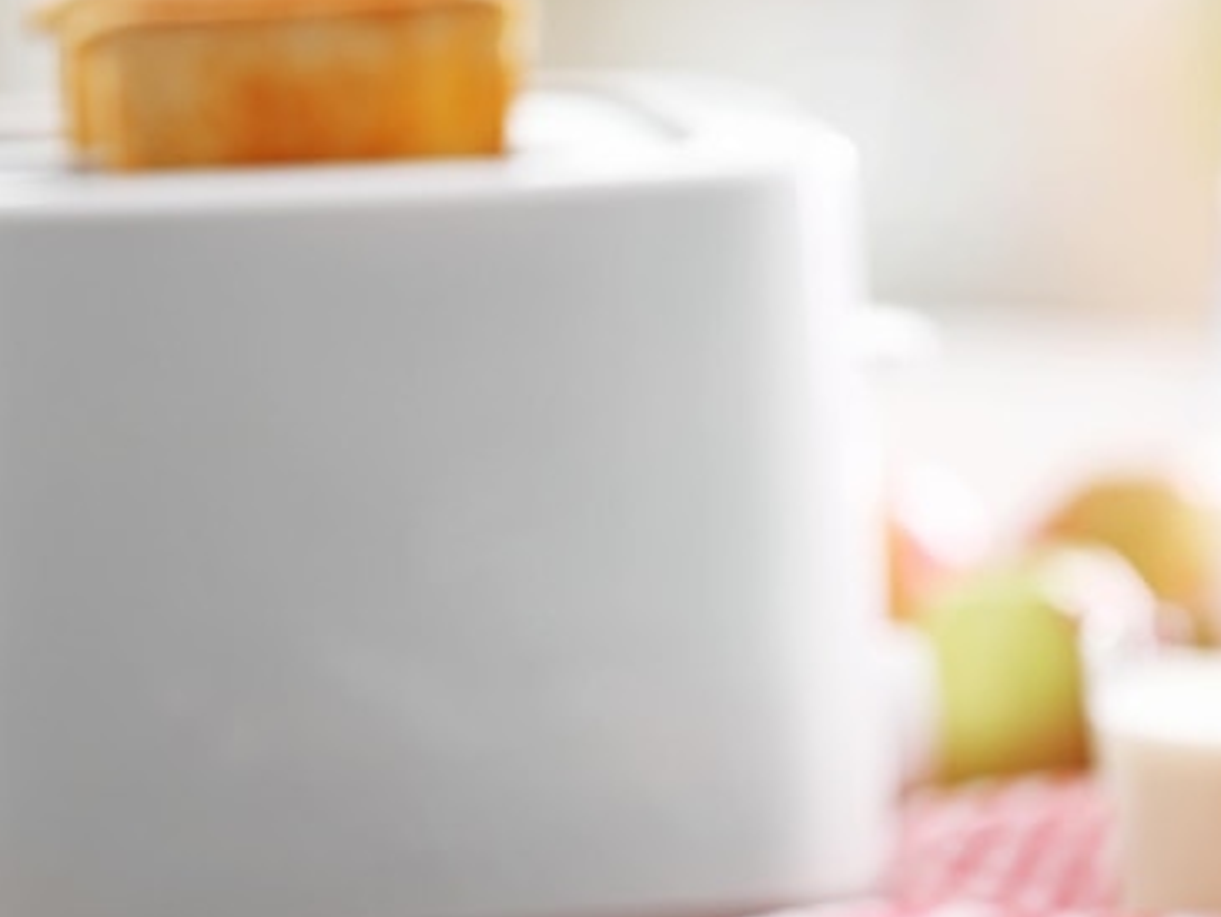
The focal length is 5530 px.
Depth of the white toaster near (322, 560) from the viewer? 124 cm
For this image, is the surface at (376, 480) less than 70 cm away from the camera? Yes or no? No
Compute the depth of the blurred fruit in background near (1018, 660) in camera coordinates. 149 cm
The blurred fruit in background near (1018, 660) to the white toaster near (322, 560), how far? 30 cm
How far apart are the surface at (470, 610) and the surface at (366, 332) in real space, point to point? 7 cm
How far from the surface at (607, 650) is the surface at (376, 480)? 7 cm
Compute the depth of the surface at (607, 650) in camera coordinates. 126 cm
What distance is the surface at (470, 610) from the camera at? 125 cm
